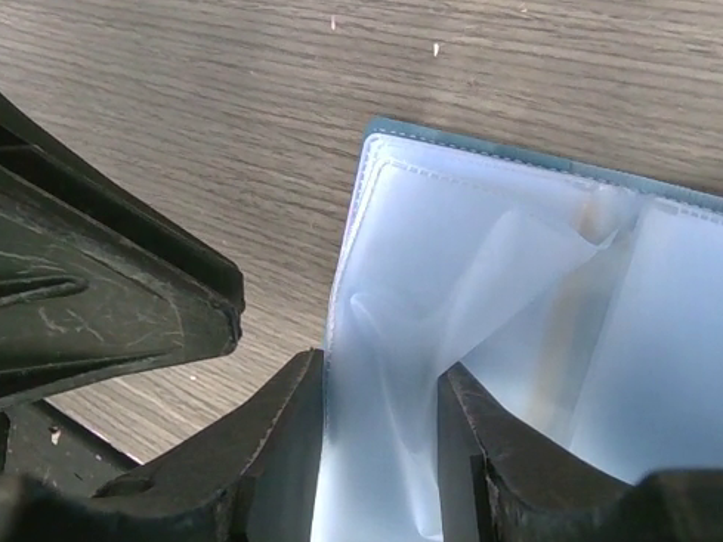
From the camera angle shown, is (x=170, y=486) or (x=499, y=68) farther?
(x=499, y=68)

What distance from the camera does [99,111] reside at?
24.7 cm

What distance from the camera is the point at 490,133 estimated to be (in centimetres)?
16.7

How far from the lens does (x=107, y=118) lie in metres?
0.24

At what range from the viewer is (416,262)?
0.15 meters

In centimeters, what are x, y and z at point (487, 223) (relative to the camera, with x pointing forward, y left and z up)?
(14.7, -2.9, 1.1)

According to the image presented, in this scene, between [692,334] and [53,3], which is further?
[53,3]

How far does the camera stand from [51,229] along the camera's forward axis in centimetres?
13.3

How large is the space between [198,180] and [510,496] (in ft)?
0.59

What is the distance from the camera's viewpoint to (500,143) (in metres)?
0.17

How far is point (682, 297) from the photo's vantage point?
0.14m

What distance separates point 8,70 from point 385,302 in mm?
218

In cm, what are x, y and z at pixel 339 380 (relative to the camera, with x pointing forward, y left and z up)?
(14.8, 0.5, -2.5)

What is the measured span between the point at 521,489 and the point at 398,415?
0.259 ft

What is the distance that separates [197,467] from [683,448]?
10.9cm

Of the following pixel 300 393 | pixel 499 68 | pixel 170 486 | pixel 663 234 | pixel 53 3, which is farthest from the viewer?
pixel 53 3

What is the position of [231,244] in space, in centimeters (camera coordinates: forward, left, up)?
(21.8, 4.3, 0.9)

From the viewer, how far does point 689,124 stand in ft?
0.47

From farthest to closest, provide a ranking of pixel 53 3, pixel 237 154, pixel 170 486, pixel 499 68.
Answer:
pixel 53 3 > pixel 237 154 > pixel 499 68 > pixel 170 486

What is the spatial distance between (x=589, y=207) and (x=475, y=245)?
0.091 feet

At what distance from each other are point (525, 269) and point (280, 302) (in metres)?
0.09

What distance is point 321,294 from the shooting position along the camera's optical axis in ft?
0.66
